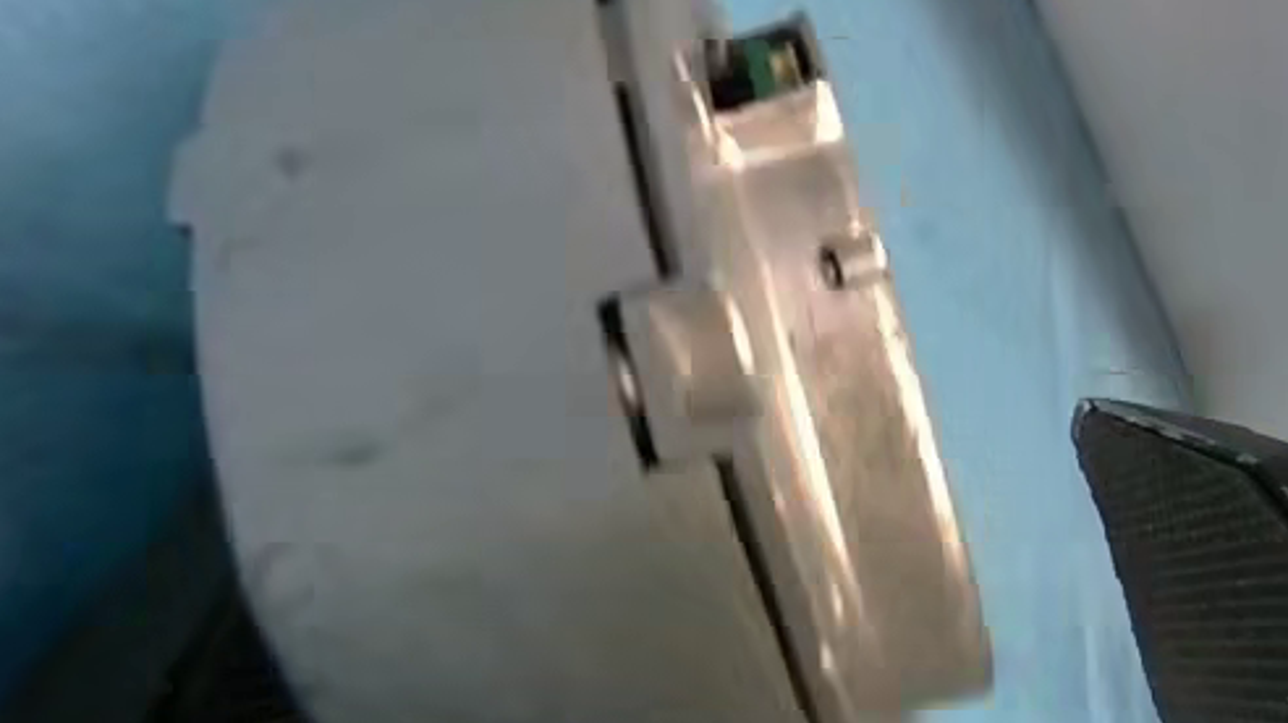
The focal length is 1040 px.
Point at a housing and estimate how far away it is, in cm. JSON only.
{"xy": [417, 441], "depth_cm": 6.0}
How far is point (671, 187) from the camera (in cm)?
6.1
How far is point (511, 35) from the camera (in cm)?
6.5
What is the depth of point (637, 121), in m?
0.062
